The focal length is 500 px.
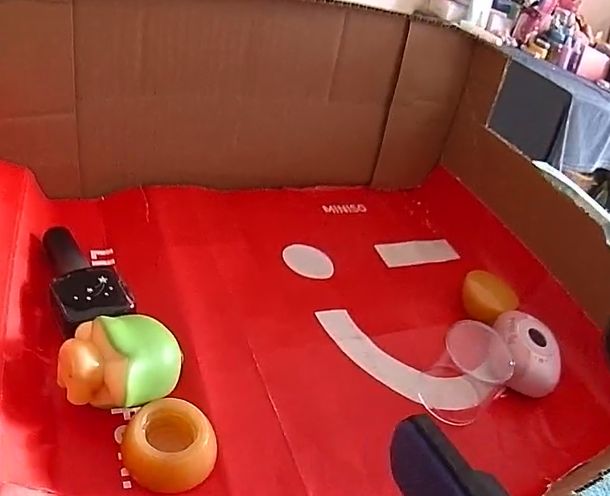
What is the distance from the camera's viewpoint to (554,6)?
154.6 cm

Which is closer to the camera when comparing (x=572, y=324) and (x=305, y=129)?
(x=572, y=324)

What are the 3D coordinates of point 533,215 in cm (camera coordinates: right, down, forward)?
(15.9, -2.3, 31.7)

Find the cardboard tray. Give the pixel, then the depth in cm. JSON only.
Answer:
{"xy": [212, 84], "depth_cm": 28.3}

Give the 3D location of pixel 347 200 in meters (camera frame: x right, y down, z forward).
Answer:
(0.031, -0.035, 0.363)

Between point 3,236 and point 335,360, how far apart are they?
6.84 inches

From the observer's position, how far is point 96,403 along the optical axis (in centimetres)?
16.8

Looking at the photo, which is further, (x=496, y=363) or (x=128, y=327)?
(x=496, y=363)

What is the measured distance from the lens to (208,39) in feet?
0.867

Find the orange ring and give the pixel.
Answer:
(169, 444)

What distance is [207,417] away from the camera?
0.623ft

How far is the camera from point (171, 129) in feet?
0.952

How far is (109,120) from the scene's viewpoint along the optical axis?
269 millimetres

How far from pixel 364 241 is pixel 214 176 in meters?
0.108

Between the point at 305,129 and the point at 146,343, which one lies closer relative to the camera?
the point at 146,343

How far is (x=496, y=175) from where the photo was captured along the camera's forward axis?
0.345 meters

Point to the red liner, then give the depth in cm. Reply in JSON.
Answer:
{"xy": [269, 261], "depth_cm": 28.4}

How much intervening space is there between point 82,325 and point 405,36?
0.271 m

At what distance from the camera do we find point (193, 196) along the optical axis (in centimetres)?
31.2

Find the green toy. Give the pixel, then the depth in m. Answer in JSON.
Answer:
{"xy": [126, 361], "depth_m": 0.164}

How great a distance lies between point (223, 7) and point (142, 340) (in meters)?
0.190
